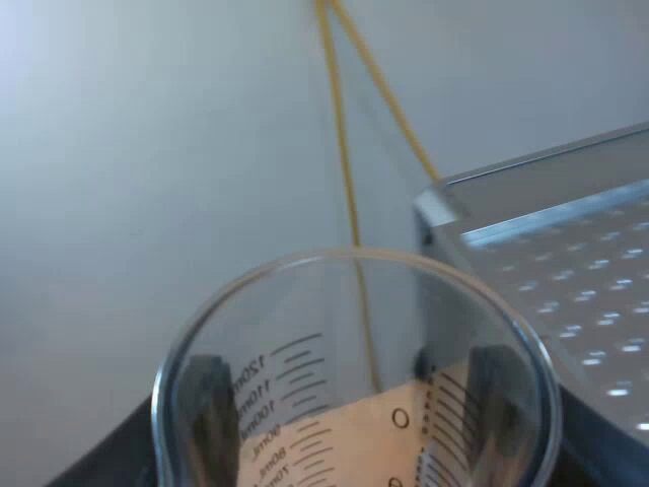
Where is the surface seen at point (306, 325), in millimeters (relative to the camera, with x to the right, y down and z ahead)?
(-5, 12, 110)

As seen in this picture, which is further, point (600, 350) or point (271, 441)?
point (600, 350)

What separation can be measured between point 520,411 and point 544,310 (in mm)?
191

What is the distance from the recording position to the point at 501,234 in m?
0.326

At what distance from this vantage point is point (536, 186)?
35.7 centimetres

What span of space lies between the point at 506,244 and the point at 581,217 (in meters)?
0.047

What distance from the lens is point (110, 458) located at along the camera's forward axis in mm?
80

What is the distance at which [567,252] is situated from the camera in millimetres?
305

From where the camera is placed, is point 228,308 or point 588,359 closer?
point 228,308

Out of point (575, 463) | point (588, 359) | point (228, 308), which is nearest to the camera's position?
point (575, 463)

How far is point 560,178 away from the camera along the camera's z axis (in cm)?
36.1

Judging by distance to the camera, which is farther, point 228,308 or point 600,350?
point 600,350

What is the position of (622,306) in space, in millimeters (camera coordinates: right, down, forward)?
(124, 20, 266)

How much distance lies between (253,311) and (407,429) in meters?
0.042

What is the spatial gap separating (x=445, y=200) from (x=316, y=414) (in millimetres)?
265

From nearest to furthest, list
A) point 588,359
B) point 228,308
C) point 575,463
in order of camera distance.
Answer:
point 575,463 → point 228,308 → point 588,359

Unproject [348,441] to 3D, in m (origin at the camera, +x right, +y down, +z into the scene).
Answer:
(0.003, 0.038, 0.129)

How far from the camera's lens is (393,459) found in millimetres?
128

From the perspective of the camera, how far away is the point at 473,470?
0.368 feet

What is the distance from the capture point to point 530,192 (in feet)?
1.155

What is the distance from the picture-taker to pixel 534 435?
0.085m

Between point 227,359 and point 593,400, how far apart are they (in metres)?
0.171

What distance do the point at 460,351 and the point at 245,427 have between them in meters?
0.041
